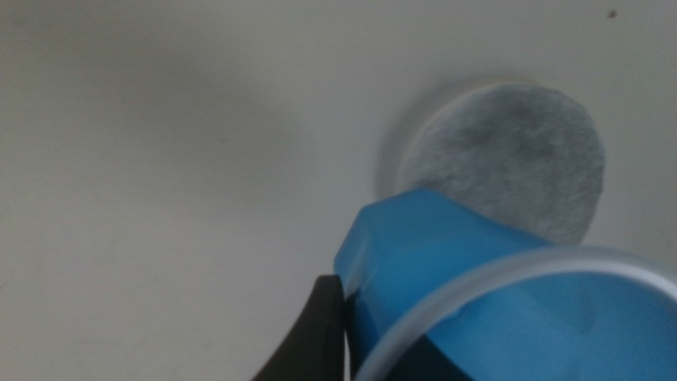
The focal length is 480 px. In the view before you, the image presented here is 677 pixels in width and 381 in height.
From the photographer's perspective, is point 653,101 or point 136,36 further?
point 653,101

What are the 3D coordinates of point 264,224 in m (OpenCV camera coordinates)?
(-0.033, 0.013, 0.198)

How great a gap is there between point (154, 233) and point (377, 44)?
11.6 cm

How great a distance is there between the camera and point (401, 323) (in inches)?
3.58

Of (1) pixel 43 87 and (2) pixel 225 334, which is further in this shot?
(2) pixel 225 334

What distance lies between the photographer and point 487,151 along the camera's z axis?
206 mm

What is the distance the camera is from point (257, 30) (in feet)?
0.601

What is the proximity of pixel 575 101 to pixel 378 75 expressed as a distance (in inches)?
3.47

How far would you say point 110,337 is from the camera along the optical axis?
197mm

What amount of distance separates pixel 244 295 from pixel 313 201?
50mm

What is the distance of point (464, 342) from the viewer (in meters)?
0.151

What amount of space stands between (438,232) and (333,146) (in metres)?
0.055

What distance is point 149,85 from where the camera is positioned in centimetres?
18.1

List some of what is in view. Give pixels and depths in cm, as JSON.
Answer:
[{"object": "cup mat", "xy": [508, 159], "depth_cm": 20.8}]

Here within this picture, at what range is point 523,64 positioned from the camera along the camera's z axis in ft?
0.663

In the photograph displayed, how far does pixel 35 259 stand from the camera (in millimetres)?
185

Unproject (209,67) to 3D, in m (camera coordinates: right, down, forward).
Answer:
(-0.051, -0.048, 0.183)

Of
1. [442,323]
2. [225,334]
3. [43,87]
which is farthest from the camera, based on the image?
[225,334]
